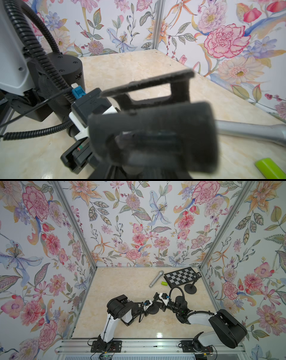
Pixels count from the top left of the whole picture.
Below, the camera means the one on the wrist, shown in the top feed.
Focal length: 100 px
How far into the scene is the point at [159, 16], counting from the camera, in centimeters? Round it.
69 cm
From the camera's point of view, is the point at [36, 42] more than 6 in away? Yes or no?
no
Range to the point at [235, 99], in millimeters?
387 mm
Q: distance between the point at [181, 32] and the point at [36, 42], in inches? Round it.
26 in
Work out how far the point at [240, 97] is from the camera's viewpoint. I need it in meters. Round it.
0.42 m
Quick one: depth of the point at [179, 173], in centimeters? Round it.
6 cm
